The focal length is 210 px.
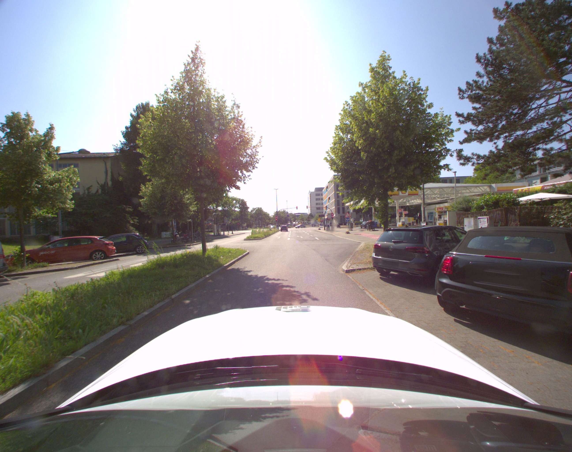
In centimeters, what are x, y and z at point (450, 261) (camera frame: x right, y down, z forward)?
(258, 59, 345)

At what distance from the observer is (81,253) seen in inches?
441

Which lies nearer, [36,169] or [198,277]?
[198,277]

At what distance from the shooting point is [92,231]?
28611 mm

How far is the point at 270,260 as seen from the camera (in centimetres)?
929

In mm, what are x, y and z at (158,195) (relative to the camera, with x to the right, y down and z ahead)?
(-11421, -2530, 18578)

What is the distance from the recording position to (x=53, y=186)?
29.9 ft

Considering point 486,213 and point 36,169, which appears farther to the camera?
point 486,213

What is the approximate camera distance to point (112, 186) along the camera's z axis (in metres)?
31.7

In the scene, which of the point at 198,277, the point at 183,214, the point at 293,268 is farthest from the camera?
the point at 183,214

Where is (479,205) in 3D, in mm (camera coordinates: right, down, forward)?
(13433, -1352, 15149)

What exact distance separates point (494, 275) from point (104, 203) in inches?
1519

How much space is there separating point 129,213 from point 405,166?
37015 mm

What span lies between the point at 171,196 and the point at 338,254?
16.6 meters

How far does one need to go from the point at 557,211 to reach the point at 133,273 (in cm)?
1994

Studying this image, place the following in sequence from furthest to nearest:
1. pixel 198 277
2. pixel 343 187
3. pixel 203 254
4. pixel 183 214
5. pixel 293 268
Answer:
pixel 183 214 → pixel 343 187 → pixel 203 254 → pixel 293 268 → pixel 198 277

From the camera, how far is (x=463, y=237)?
3552 millimetres

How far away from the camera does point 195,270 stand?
667 cm

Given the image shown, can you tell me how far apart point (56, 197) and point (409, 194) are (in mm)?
34064

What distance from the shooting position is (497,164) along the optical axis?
11.4m

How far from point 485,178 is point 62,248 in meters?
22.3

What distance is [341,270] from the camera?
22.3 ft

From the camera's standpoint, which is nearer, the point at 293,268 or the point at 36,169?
the point at 293,268
